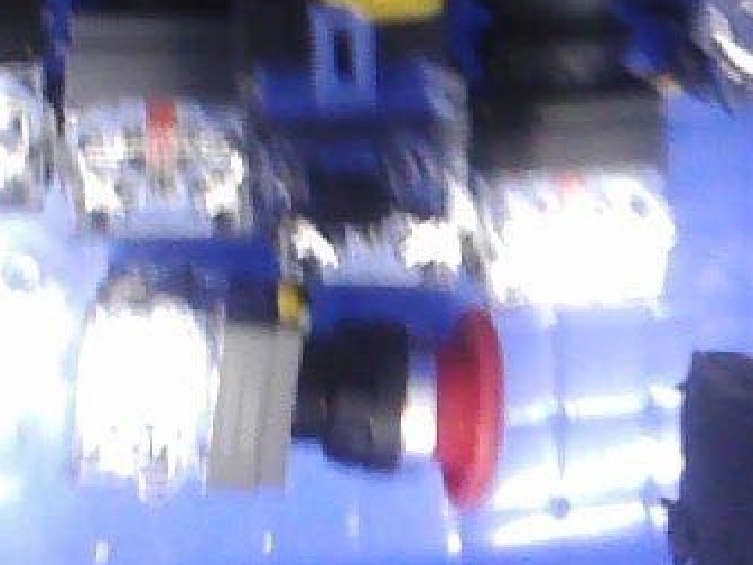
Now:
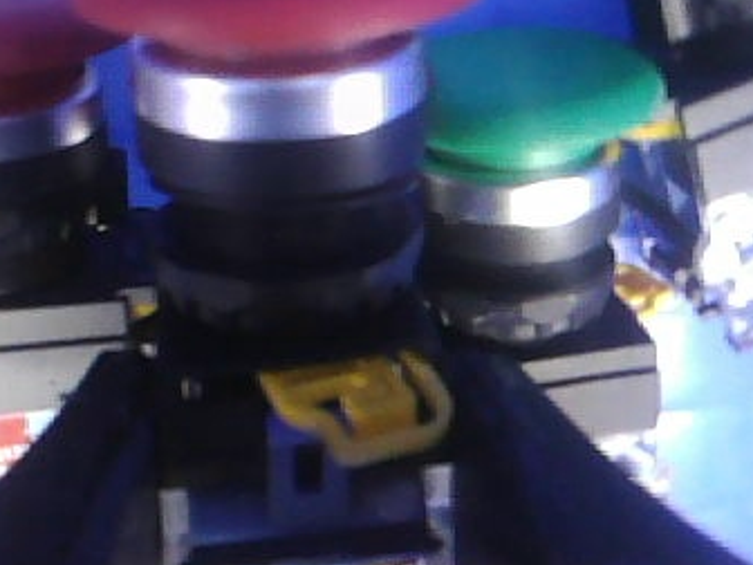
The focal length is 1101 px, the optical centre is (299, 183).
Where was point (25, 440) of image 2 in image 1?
[173, 121]
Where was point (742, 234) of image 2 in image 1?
[733, 10]
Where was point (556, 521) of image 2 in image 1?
on the gripper
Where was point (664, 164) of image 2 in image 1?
out of view
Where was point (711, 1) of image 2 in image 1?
out of view
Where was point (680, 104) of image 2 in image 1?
out of view
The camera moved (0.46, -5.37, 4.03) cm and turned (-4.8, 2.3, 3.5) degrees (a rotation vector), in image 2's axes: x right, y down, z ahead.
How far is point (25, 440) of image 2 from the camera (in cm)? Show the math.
Same point in image 1: (173, 121)
Lens distortion: small
Without the rotation = (173, 121) rotated by (4.8, -2.3, -3.5) degrees = (120, 37)
Parallax in y = 37 - 440 = -403 px
Pixels from centre = 37 - 183 = -146 px
Depth = (focal length * move down - pixels from centre * move ahead) / parallax = (1101 * (-5.37) - (-146) * 4.03) / (-403) = (-5912.37 - (-588.38)) / (-403) = -5323.99 / (-403) = 13.2 cm
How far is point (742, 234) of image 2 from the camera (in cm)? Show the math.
Same point in image 1: (733, 10)
Lens distortion: small
Without the rotation = (733, 10) rotated by (4.8, -2.3, -3.5) degrees = (676, -108)
Parallax in y = -108 - 234 = -342 px
Pixels from centre = -108 - 183 = -291 px
Depth = (focal length * move down - pixels from centre * move ahead) / parallax = (1101 * (-5.37) - (-291) * 4.03) / (-342) = (-5912.37 - (-1172.73)) / (-342) = -4739.64 / (-342) = 13.9 cm
